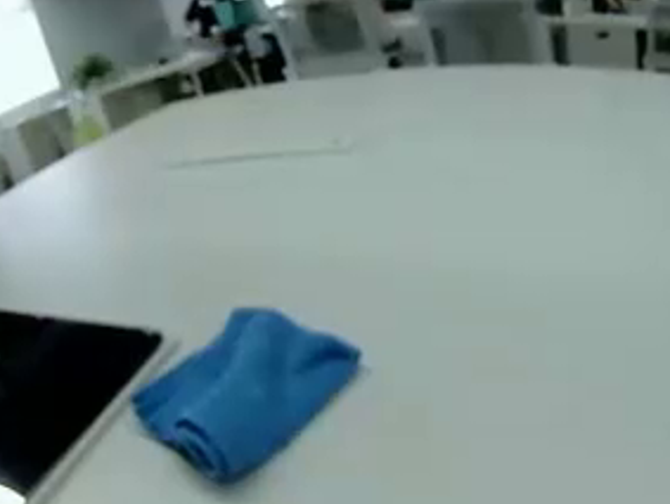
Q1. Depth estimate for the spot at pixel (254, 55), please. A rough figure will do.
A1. 400 centimeters.

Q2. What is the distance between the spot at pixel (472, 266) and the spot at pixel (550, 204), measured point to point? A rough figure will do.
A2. 12 centimeters.

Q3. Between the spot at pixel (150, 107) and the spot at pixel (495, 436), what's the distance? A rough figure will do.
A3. 440 centimeters.

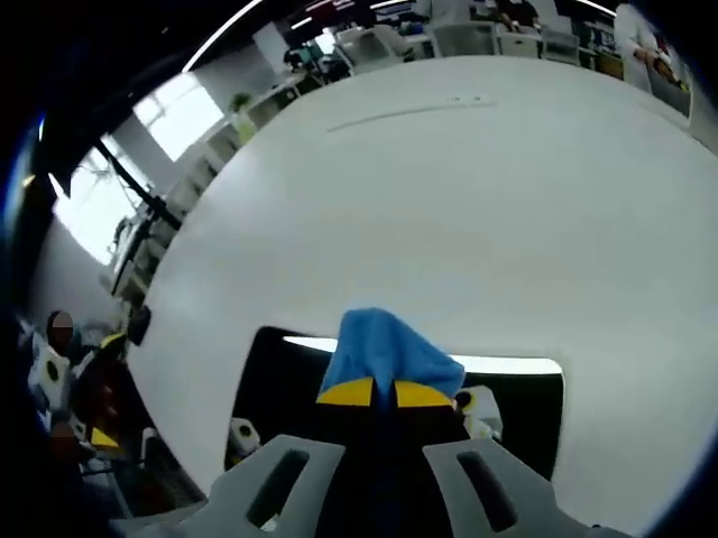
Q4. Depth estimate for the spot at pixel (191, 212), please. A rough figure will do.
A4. 51 centimeters.

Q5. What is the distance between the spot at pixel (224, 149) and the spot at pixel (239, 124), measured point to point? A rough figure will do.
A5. 74 centimeters.

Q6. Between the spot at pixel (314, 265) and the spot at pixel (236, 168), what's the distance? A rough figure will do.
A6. 52 centimeters.

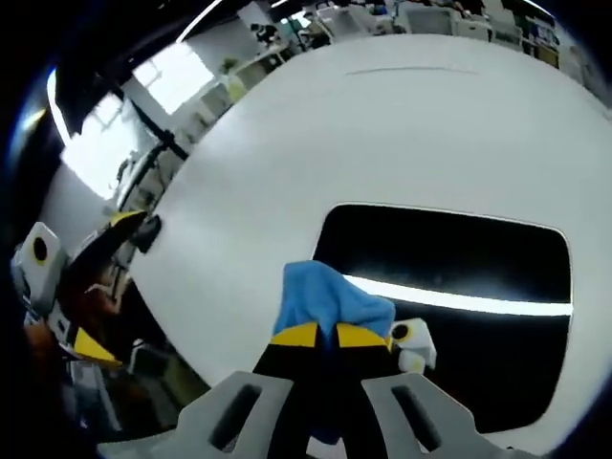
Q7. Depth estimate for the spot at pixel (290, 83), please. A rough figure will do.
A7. 45 centimeters.

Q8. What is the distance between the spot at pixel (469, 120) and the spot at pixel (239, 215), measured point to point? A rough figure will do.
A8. 31 centimeters.

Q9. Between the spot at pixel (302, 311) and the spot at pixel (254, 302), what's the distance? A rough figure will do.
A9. 7 centimeters.

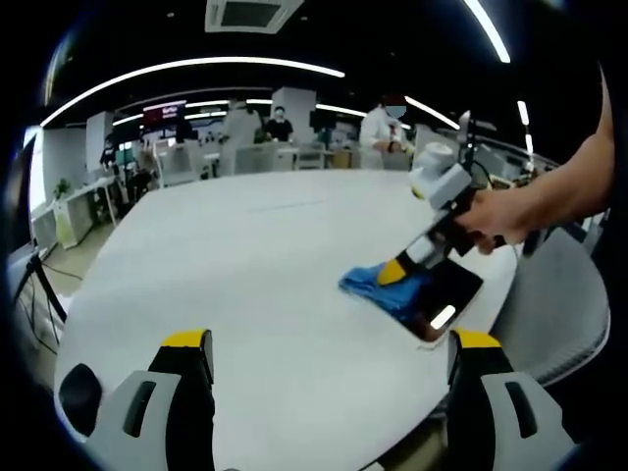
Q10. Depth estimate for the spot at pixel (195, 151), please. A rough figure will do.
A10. 172 centimeters.

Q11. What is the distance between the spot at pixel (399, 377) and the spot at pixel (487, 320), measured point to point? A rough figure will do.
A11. 19 centimeters.

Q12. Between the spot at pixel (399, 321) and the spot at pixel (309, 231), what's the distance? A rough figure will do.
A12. 30 centimeters.

